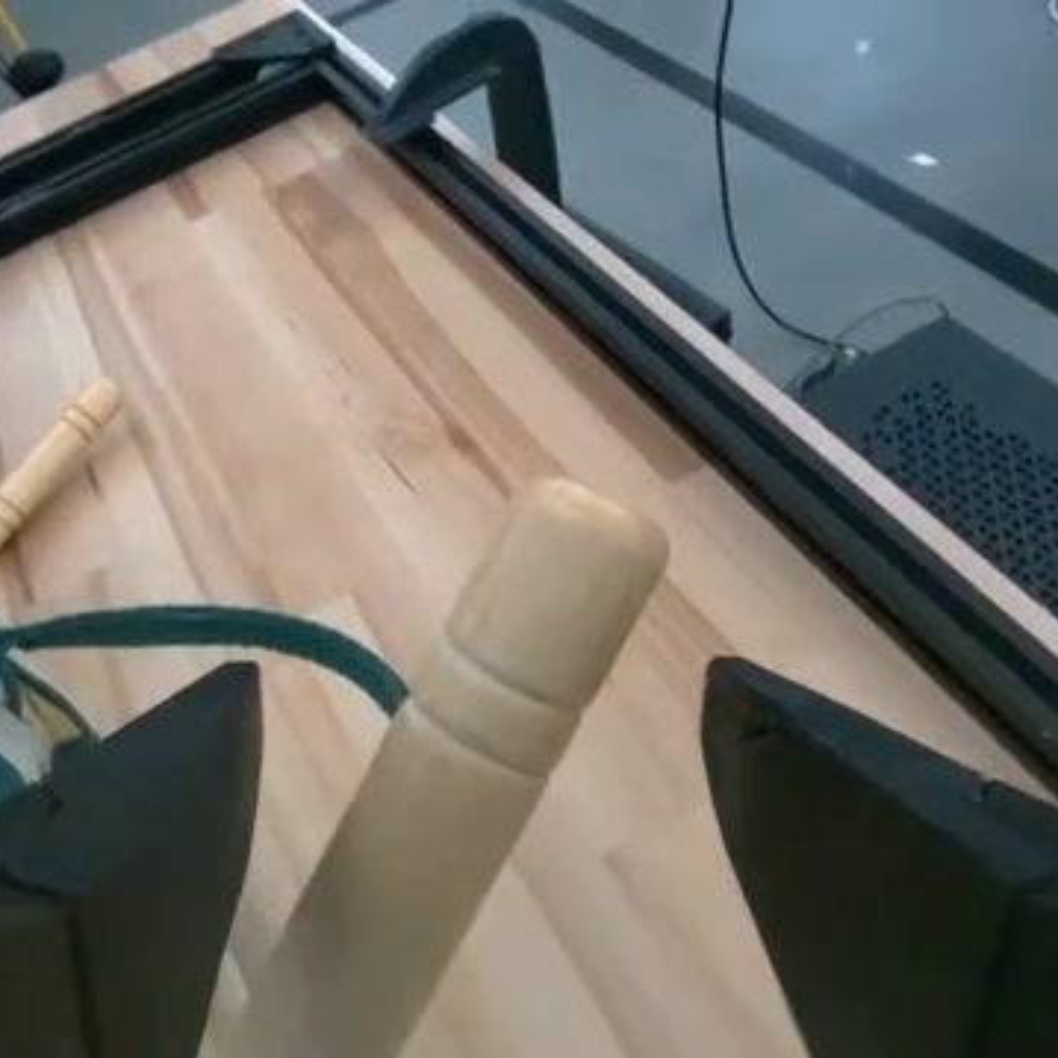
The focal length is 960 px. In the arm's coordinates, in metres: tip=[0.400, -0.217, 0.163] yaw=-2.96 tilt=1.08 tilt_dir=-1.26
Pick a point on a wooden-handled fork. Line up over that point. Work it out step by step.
Wooden-handled fork: at (478, 708)
Where the gripper would land: (490, 697)
Gap right in the image ≈ 0.001 m
Gap up in the image ≈ -0.008 m
Image right, in the arm's axes = (cos(yaw), sin(yaw)) = (cos(-2.96), sin(-2.96)) = (-0.984, -0.181)
Image up, in the arm's axes = (-sin(yaw), cos(yaw)) = (0.181, -0.984)
Move = gap right · image right + gap up · image up = 0.001 · (-0.984, -0.181) + (-0.008) · (0.181, -0.984) = (-0.002, 0.008) m
Goal = tip + move = (0.400, -0.217) + (-0.002, 0.008) = (0.398, -0.209) m
Distance to move = √((-0.002)² + 0.008²) = 0.008 m
Lined up to begin with (within 0.02 m)? 0.008 < 0.02, so yes
